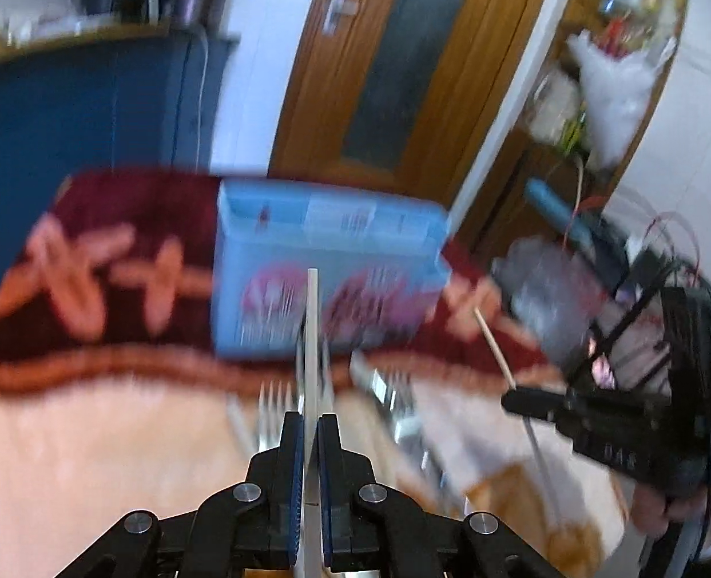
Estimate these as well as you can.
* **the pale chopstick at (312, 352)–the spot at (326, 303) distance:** 0.11 metres
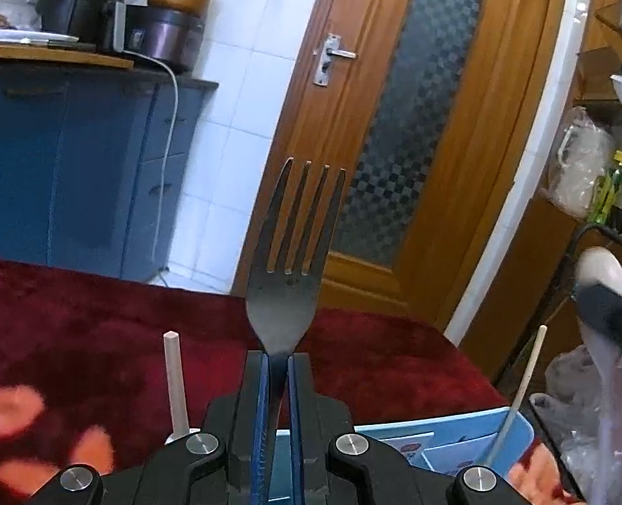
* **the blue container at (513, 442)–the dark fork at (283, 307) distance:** 0.17 metres
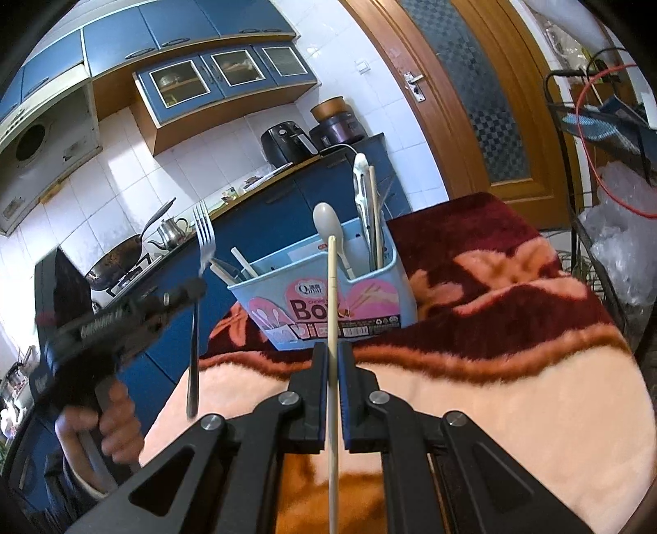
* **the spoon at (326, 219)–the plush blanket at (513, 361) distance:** 0.22 metres
